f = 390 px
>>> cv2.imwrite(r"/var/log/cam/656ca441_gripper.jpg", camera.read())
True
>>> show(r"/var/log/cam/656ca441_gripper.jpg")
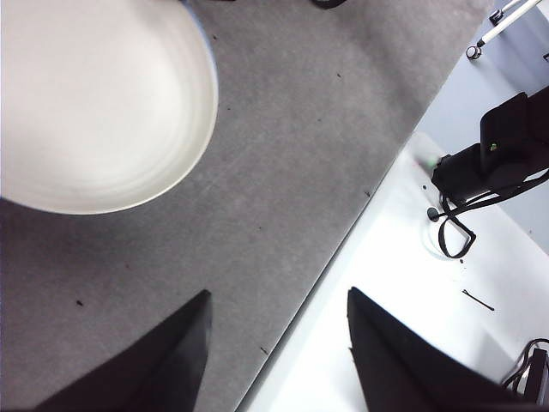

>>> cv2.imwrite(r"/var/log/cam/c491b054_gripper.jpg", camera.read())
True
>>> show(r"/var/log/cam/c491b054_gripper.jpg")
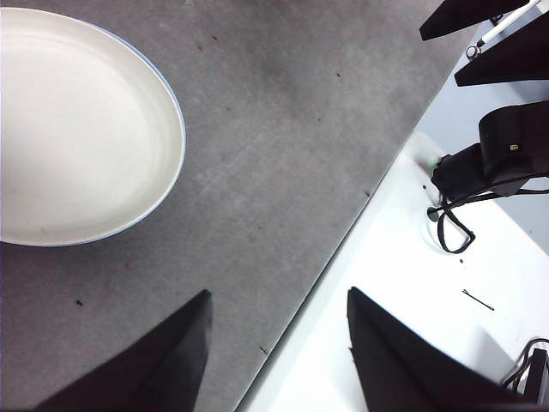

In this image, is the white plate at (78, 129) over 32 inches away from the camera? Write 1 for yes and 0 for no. 0
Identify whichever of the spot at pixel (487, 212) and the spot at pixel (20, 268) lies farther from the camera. spot at pixel (487, 212)
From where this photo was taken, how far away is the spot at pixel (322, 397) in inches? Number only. 14.3
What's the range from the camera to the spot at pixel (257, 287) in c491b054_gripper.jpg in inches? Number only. 14.4
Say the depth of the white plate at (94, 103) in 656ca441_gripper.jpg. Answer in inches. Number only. 10.7
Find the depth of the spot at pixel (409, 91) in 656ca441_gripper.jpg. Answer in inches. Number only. 22.1
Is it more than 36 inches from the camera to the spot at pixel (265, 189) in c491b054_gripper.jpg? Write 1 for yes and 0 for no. 0
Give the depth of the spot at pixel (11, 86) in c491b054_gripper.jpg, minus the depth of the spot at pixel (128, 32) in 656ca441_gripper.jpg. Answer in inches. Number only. 1.6
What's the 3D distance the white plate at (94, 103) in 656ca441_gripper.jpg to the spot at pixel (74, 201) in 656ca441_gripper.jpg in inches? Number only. 2.8
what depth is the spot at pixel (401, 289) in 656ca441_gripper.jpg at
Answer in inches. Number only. 17.4
